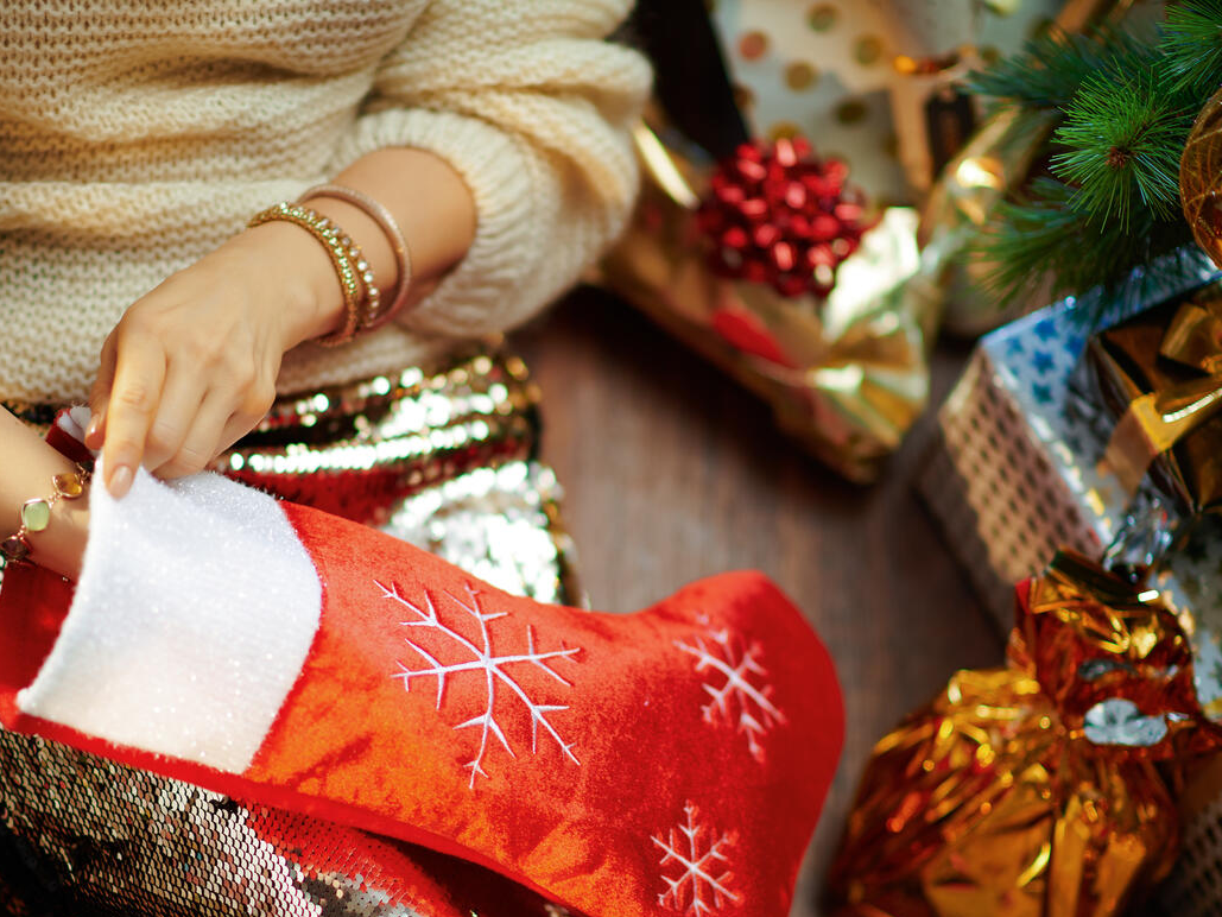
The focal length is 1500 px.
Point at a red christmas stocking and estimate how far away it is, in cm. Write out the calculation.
Pixel: (449, 714)
Edges: (6, 581), (815, 820)
Span in pixels = sqrt((815 - 6)^2 + (820 - 581)^2) = 844 px
Real span: about 35.8 cm
Depth = focal length * real span / span in pixels = 1500 * 35.8 / 844 = 63.6 cm
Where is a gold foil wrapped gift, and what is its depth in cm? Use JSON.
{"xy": [1032, 790], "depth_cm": 87.7}
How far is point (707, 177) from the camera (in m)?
1.024
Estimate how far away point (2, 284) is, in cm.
71.0
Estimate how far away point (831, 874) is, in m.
0.964
